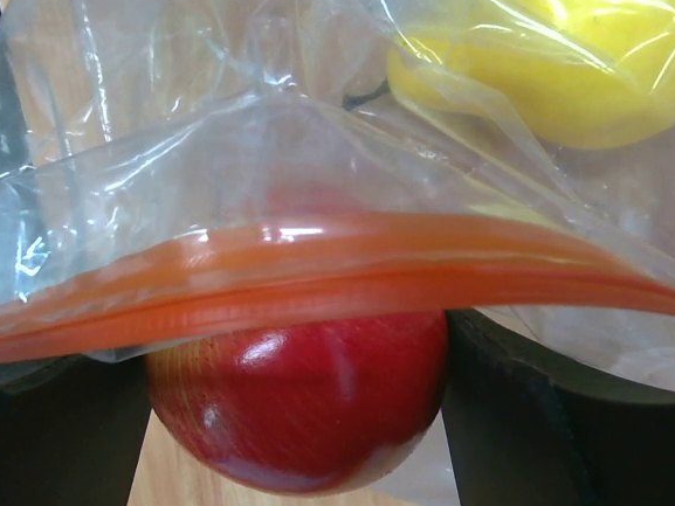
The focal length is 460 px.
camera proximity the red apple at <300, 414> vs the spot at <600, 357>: the red apple at <300, 414>
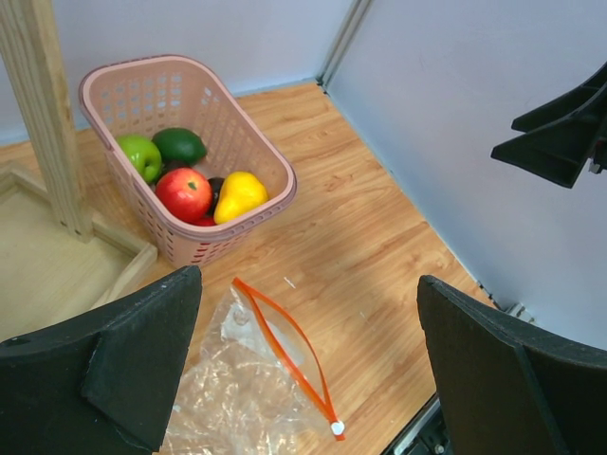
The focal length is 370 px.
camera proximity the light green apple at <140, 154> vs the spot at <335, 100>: the light green apple at <140, 154>
